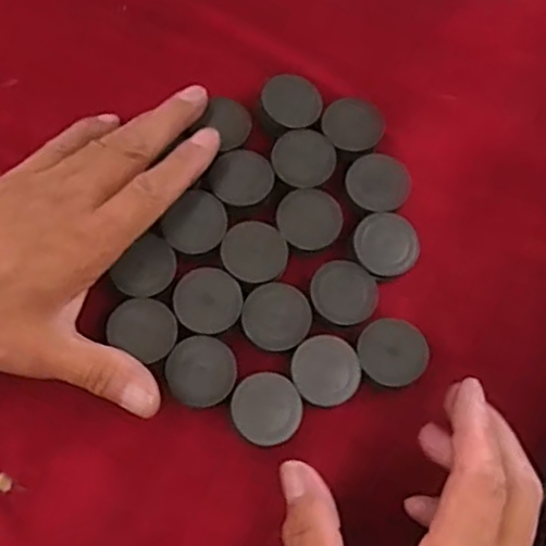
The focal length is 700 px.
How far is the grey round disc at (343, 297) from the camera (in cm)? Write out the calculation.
Edge pixels: (309, 292), (378, 292)
Physical span ≈ 3.4 cm
Span in pixels = 378 - 309 = 69 px
Depth = focal length × physical span / span in pixels = 700 × 3.4 / 69 = 34.5 cm
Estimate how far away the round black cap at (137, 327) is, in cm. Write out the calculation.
Edge pixels: (105, 331), (178, 331)
Physical span ≈ 3.5 cm
Span in pixels = 178 - 105 = 73 px
Depth = focal length × physical span / span in pixels = 700 × 3.5 / 73 = 33.6 cm
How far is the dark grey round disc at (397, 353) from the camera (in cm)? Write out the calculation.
Edge pixels: (356, 352), (430, 352)
Physical span ≈ 3.5 cm
Span in pixels = 430 - 356 = 74 px
Depth = focal length × physical span / span in pixels = 700 × 3.5 / 74 = 33.1 cm
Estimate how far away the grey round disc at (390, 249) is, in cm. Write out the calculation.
Edge pixels: (352, 244), (419, 244)
Physical span ≈ 3.4 cm
Span in pixels = 419 - 352 = 67 px
Depth = focal length × physical span / span in pixels = 700 × 3.4 / 67 = 35.5 cm
